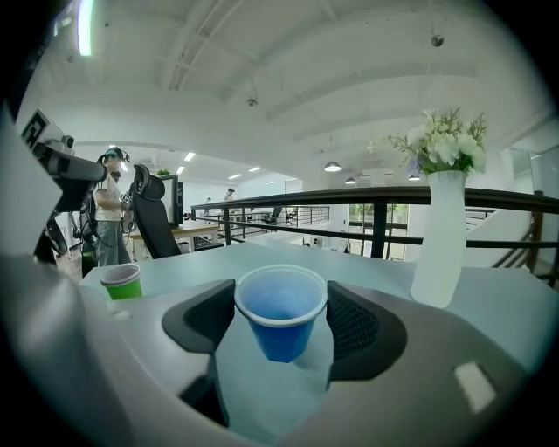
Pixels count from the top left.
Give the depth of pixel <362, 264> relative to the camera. Depth: 0.37 m.
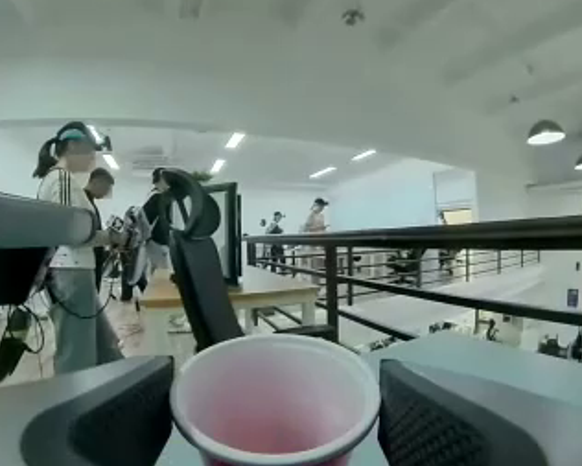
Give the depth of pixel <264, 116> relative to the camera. Depth: 2.93 m.
